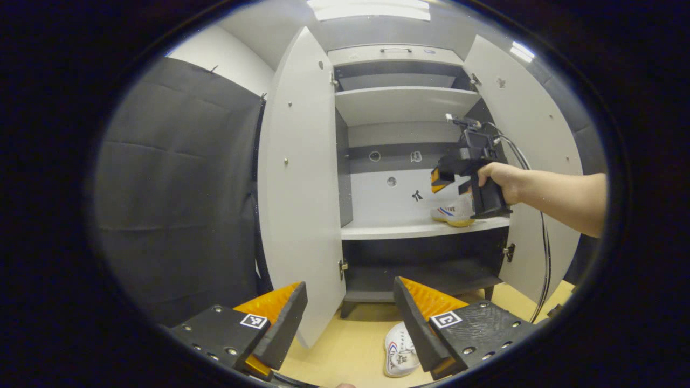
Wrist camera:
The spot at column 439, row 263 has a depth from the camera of 21.1 in.
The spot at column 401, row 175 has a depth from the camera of 25.6 in.
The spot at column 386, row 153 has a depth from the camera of 26.4 in.
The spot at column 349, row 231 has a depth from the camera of 18.1 in.
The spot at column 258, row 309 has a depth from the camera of 3.1 in.
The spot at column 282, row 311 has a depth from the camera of 3.2 in.
